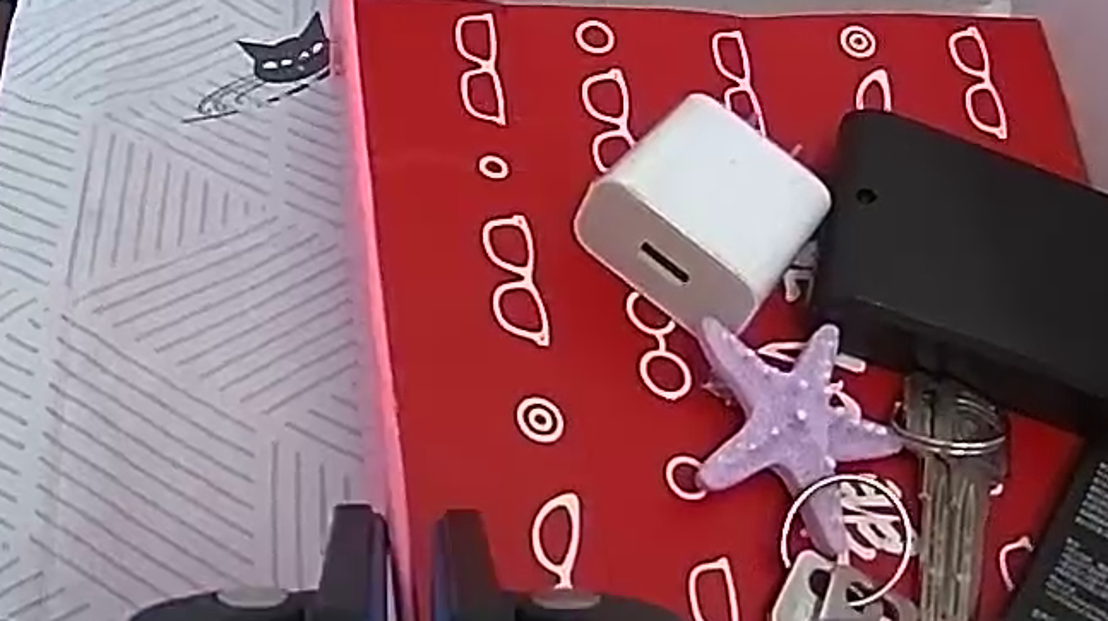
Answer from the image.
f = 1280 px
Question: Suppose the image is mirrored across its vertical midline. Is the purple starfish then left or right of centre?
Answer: left

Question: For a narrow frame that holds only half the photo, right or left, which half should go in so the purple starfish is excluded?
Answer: left

